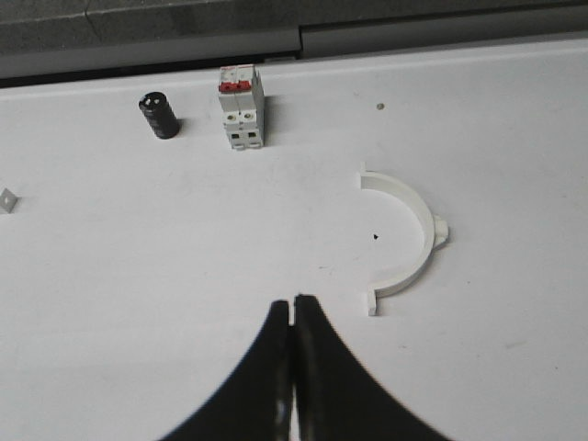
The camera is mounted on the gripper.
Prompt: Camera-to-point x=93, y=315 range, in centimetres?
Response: Point x=93, y=315 sits about 40.8 centimeters away.

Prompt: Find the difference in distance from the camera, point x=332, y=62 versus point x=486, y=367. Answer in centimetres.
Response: Just about 20.8 centimeters.

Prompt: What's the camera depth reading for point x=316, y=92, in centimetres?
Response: Depth: 52.9 centimeters.

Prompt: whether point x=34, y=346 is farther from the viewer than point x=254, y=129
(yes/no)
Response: no

